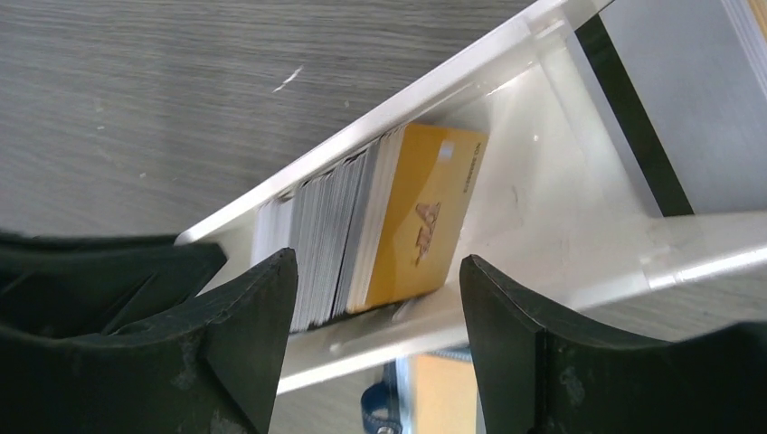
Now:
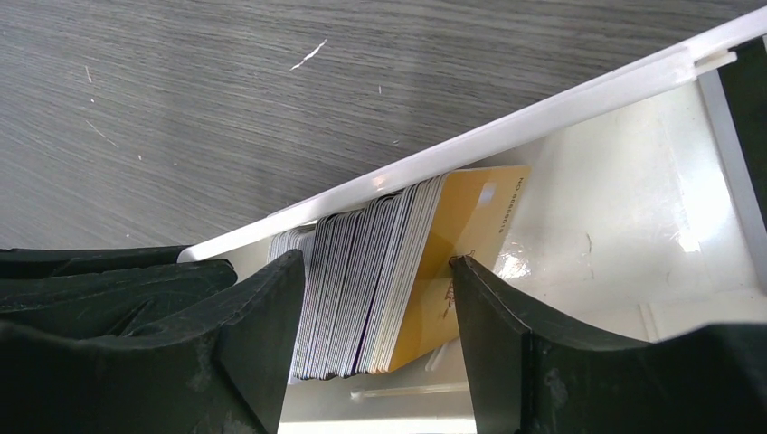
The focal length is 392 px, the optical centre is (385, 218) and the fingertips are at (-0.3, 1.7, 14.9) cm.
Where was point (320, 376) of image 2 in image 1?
[303, 327]
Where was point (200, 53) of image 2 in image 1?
[196, 82]
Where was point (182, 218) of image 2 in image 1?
[180, 227]
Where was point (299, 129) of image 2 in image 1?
[282, 141]
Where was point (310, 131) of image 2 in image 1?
[291, 142]
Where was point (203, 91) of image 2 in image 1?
[199, 114]
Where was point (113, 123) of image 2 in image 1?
[119, 146]
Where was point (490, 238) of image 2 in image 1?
[455, 195]
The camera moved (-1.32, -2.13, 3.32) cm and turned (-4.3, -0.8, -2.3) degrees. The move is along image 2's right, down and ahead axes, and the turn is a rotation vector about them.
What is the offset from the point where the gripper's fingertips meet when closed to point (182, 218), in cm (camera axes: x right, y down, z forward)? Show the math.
Match in image 1: (180, 227)
Lens distortion: small
Corrected for the turn = (180, 227) rotated by (4.3, 0.8, 2.3) degrees = (187, 190)
Parallax in y = 190 - 218 = -28 px
Pixels from centre = 190 - 218 = -28 px
Depth = (focal length * move down - pixels from centre * move ahead) / parallax = (392 * (-2.13) - (-28) * 3.32) / (-28) = (-834.96 - (-92.96)) / (-28) = -742 / (-28) = 26.5 cm
Right of the camera: about -13.9 cm
Down from the camera: about 0.0 cm
From the fingertips = (right, down, depth) - fingertips = (-13.9, 0.0, 26.5) - (-0.3, 1.7, 14.9) = (-13.6, -1.7, 11.6) cm
Between the fingers? no
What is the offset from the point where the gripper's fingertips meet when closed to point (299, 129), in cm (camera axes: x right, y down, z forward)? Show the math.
Match in image 1: (282, 141)
Lens distortion: small
Corrected for the turn = (282, 141) rotated by (4.3, 0.8, 2.3) degrees = (290, 106)
Parallax in y = 106 - 129 = -23 px
Pixels from centre = 106 - 218 = -112 px
Depth = (focal length * move down - pixels from centre * move ahead) / parallax = (392 * (-2.13) - (-112) * 3.32) / (-23) = (-834.96 - (-371.84)) / (-23) = -463.12 / (-23) = 20.1 cm
Right of the camera = (x - centre x) * depth / focal length = (299 - 385) * 20.1 / 392 = -4.4 cm
Down from the camera = (y - centre y) * depth / focal length = (129 - 218) * 20.1 / 392 = -4.6 cm
From the fingertips = (right, down, depth) - fingertips = (-4.4, -4.6, 20.1) - (-0.3, 1.7, 14.9) = (-4.1, -6.3, 5.2) cm
Between the fingers? no
